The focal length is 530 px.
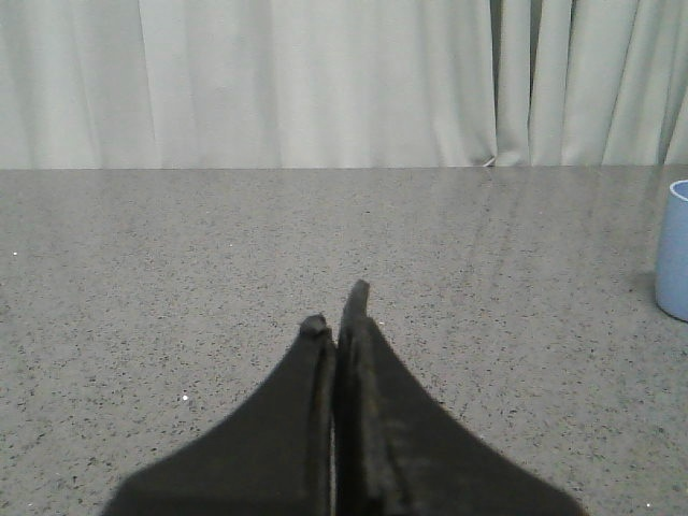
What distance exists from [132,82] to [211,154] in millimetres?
145

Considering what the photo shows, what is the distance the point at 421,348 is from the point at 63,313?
300mm

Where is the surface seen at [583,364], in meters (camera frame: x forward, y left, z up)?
(0.393, -0.176, -0.097)

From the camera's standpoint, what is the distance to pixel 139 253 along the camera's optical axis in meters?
0.554

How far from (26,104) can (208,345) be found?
0.569 m

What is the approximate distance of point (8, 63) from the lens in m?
0.739

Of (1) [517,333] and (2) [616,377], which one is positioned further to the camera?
(1) [517,333]

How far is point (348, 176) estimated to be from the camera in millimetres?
797

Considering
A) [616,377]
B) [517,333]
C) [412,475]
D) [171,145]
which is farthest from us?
[171,145]

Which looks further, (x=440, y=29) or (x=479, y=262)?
(x=440, y=29)

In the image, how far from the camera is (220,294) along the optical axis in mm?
479

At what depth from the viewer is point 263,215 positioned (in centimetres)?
65.2

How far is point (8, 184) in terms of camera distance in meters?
0.743

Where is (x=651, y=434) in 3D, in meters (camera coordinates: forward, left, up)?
(0.331, -0.191, -0.125)

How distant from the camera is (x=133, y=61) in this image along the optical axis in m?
0.743

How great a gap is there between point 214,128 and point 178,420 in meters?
0.540

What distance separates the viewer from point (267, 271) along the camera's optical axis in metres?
0.520

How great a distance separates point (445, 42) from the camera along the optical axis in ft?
2.528

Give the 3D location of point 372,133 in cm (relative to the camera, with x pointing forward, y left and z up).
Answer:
(81.9, -4.3, 15.6)

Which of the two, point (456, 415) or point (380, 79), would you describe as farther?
point (380, 79)

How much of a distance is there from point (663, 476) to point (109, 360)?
0.370 m

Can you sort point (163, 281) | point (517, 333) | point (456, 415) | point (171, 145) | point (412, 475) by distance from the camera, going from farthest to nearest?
point (171, 145) → point (163, 281) → point (517, 333) → point (456, 415) → point (412, 475)

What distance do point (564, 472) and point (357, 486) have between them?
0.923ft
